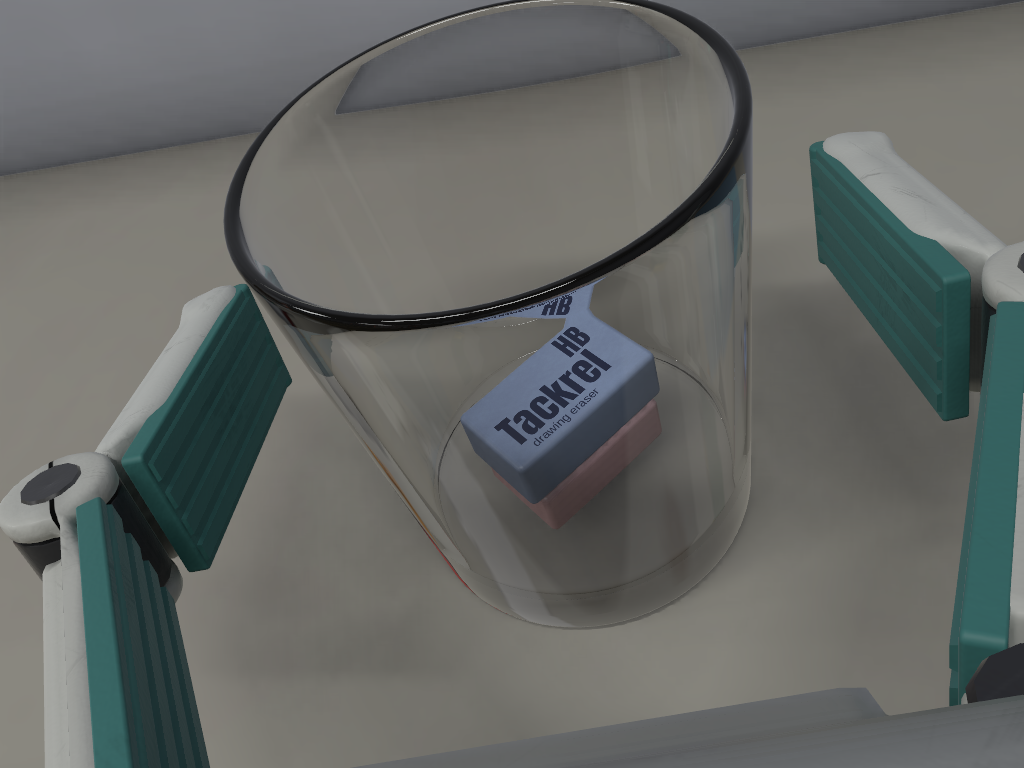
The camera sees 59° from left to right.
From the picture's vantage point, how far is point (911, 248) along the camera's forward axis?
4.99 inches

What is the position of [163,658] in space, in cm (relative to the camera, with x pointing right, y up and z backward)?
(-4.5, -3.5, -11.6)

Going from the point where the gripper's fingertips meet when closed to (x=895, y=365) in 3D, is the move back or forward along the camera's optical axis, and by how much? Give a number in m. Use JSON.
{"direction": "forward", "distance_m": 0.029}

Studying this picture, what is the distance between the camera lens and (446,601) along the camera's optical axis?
0.189 meters

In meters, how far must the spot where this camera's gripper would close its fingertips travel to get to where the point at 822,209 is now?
0.056

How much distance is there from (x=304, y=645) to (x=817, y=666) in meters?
0.103

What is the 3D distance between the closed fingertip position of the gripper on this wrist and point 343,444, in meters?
0.079

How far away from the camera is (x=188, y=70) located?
331 mm

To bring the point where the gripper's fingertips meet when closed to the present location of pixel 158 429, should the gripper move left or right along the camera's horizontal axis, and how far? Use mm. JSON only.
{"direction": "left", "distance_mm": 59}

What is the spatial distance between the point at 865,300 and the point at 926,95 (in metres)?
0.141

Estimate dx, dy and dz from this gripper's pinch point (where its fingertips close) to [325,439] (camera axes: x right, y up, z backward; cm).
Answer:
(-5.1, -3.1, -5.7)

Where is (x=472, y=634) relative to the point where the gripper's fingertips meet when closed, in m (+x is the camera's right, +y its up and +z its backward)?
(-0.012, -0.068, -0.011)

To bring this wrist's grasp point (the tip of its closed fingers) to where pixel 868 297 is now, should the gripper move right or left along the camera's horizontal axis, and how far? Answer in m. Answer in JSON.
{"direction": "right", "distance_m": 0.057}

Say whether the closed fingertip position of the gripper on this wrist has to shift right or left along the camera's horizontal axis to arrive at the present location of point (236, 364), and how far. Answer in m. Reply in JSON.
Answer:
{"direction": "left", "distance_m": 0.055}

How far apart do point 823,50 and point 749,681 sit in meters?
0.210

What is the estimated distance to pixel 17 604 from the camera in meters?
0.218

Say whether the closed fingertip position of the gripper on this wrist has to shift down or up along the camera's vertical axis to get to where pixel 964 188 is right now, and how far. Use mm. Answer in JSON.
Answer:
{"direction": "up", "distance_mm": 33}

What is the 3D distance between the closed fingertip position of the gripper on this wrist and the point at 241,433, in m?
0.060

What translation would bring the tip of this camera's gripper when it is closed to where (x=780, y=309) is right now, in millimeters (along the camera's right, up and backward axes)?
(62, 1, -48)

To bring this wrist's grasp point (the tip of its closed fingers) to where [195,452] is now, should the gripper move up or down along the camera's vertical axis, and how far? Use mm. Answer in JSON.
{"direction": "down", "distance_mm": 28}
